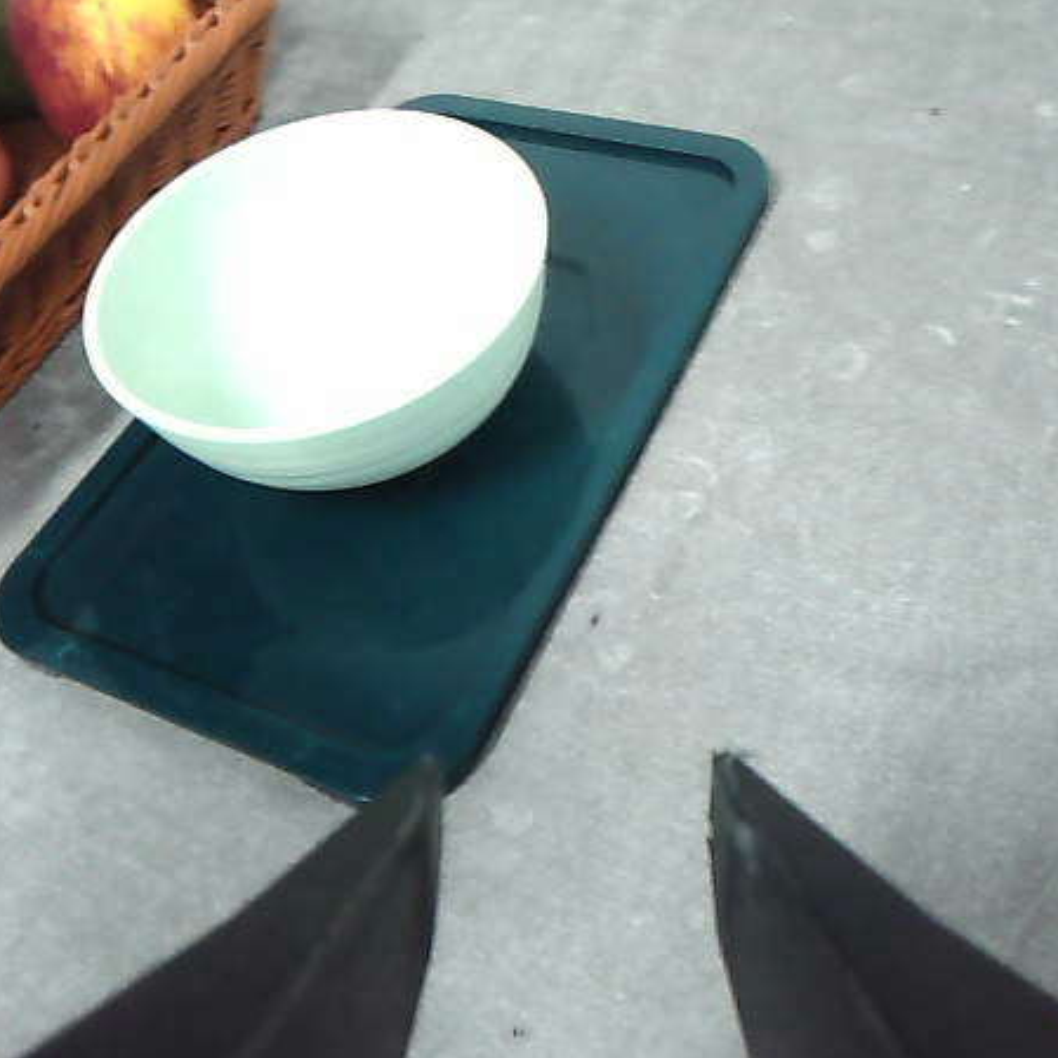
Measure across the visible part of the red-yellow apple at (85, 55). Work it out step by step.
Real span ≈ 5.2 cm
Endpoints: (17, 55), (166, 55)
Apparent span = 166 - 17 = 149 px
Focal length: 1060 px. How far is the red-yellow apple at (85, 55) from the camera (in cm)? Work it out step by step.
Depth = focal length * real span / apparent span = 1060 * 5.2 / 149 = 37.0 cm
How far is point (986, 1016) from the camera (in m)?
0.073
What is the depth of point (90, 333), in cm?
29.3
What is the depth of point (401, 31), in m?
0.472
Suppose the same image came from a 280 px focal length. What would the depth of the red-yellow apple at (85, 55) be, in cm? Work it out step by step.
Depth = focal length * real span / apparent span = 280 * 5.2 / 149 = 9.8 cm
